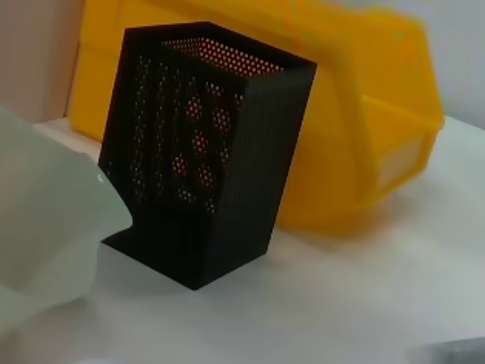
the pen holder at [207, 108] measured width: 10 centimeters
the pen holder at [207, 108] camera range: 43 centimeters
